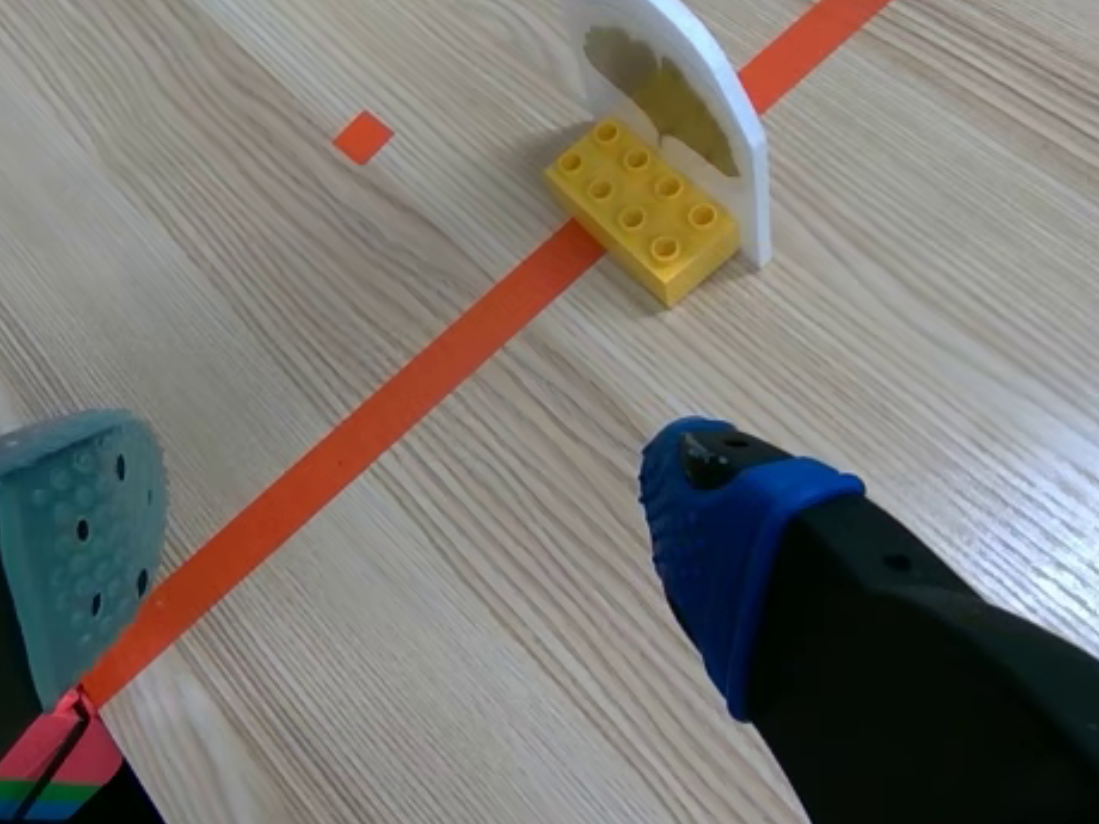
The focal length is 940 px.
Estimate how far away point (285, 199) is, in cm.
37.7
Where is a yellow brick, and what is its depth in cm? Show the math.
Pixel: (648, 216)
Edge pixels: (582, 142), (707, 273)
Size in the image = sqrt((707 - 582)**2 + (273 - 142)**2) = 181 px
Real size ~ 6.5 cm
Distance = focal length * real size / size in the image = 940 * 6.5 / 181 = 33.8 cm
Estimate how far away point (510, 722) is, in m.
0.29
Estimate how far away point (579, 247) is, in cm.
33.9
